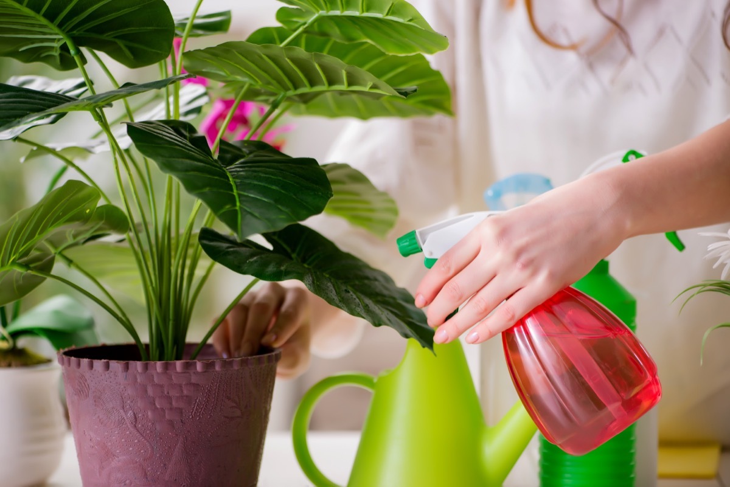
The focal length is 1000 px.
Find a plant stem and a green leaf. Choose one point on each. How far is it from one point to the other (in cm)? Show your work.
Plant stem: pixel (92, 298), depth: about 73.5 cm
Green leaf: pixel (323, 275), depth: about 70.4 cm
Difference across the image: about 17.2 cm
Depth difference = 73.5 - 70.4 = 3.1 cm
Total distance = sqrt(difference across the image^2 + depth difference^2) = sqrt(17.2^2 + 3.1^2) = 17.5 cm
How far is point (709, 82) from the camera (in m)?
1.047
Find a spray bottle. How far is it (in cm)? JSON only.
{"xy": [565, 355], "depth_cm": 65.7}
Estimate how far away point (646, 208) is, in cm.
70.1
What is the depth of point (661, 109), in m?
1.058
